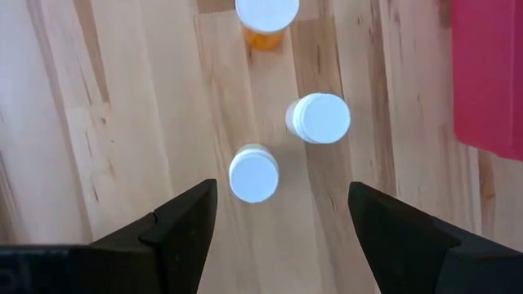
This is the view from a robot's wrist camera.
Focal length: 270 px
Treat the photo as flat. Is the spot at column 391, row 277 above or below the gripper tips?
below
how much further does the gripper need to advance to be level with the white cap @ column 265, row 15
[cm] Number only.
10.8
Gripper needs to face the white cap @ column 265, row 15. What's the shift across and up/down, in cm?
left: 0.9 / up: 8.0
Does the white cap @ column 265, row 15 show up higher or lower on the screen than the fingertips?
higher
